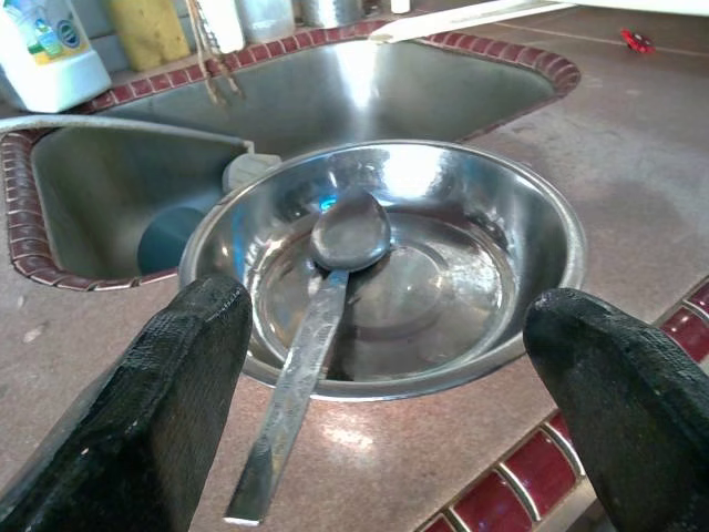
which one is more distant the spoon near (x=321, y=299) or pixel (x=627, y=80)
pixel (x=627, y=80)

As seen in the photo, which lies farther from the camera: pixel (x=694, y=346) or pixel (x=99, y=253)?
pixel (x=99, y=253)

What's the z-distance of pixel (x=164, y=39) from the camera?
about 49.3 centimetres

Pixel (x=199, y=50) and pixel (x=73, y=441): which of them is farther from the lens?
pixel (x=199, y=50)

Distance of pixel (x=305, y=202) from the lens?
about 21.9 centimetres

Calculate the distance from pixel (x=99, y=253) to the spoon near (x=321, y=299).
about 35.3 centimetres

